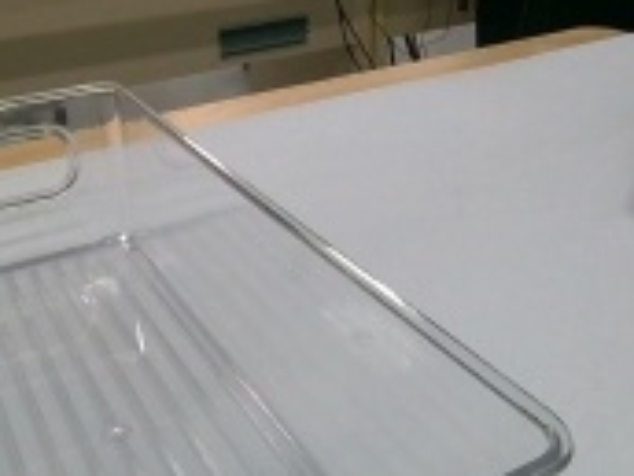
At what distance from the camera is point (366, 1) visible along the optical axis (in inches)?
70.34

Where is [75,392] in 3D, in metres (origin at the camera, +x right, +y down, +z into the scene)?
(-0.082, 0.052, 0.269)

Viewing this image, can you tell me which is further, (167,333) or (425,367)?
(167,333)

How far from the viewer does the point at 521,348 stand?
29.5cm

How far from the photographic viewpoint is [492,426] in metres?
0.160

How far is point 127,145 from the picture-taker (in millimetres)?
325

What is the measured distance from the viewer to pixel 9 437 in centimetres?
25.1

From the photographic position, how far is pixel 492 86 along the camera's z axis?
1.815ft

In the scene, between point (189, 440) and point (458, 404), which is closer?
point (458, 404)

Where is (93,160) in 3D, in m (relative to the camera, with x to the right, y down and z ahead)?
(-0.095, -0.033, 0.332)

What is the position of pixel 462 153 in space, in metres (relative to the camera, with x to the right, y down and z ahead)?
(0.080, -0.048, 0.452)

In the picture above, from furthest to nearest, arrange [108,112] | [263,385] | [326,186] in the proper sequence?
[326,186]
[108,112]
[263,385]

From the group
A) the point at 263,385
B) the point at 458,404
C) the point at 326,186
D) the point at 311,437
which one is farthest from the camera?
the point at 326,186

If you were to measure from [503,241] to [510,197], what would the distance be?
0.146ft

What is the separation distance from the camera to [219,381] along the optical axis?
27.4cm

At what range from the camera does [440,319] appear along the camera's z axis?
0.312 meters

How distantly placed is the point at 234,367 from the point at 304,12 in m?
1.530

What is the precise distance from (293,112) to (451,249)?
193 mm

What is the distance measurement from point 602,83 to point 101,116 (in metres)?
0.369

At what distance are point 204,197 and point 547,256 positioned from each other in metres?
0.161

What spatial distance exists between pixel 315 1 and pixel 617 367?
1.539m

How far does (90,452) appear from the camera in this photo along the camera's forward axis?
24.5cm

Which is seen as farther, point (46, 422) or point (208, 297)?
point (208, 297)
